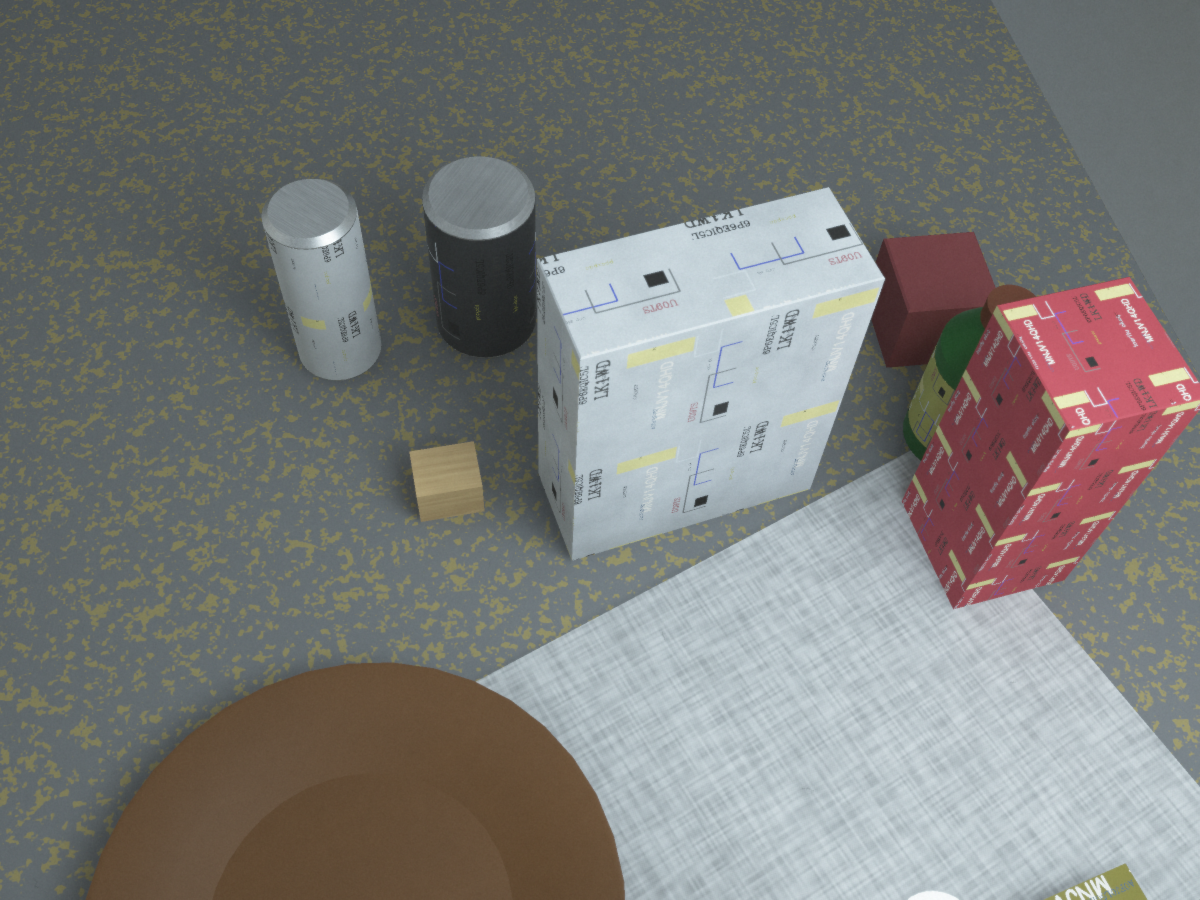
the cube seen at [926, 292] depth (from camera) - 779 millimetres
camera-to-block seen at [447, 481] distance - 729 millimetres
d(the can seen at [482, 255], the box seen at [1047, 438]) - 330 millimetres
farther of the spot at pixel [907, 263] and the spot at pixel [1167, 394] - the spot at pixel [907, 263]
